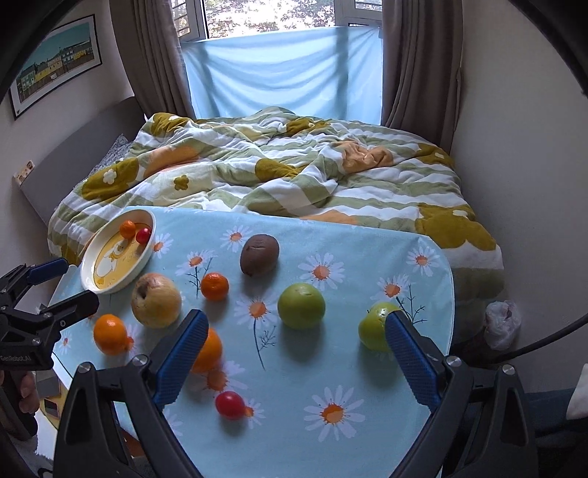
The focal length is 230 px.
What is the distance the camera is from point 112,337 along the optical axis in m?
0.21

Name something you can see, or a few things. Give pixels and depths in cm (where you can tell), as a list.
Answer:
- table [368, 434]: 17.1 cm
- striped floral quilt [294, 166]
- crumpled white bag [502, 324]

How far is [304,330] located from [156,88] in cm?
168.9

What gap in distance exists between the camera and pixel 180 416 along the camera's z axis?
0.617 feet

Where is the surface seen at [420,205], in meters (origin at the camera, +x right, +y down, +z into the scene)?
(0.363, -0.132, 0.571)

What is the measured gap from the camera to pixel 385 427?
172mm

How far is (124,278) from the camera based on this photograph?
27.4 centimetres

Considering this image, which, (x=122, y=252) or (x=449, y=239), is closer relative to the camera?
(x=122, y=252)

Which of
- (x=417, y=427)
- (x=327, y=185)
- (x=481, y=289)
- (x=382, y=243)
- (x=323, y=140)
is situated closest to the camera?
(x=417, y=427)

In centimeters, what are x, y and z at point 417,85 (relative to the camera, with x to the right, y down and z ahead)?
(66.3, -89.9, 83.5)

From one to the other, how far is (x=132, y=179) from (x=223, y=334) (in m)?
0.94

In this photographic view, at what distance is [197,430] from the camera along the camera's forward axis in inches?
7.05

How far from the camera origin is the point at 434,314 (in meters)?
0.24

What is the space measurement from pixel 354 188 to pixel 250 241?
1.765 ft

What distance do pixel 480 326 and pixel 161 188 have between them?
1.20 m

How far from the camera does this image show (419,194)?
64.5 cm

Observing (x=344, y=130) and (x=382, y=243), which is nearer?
(x=382, y=243)

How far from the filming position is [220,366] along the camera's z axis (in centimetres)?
23.1
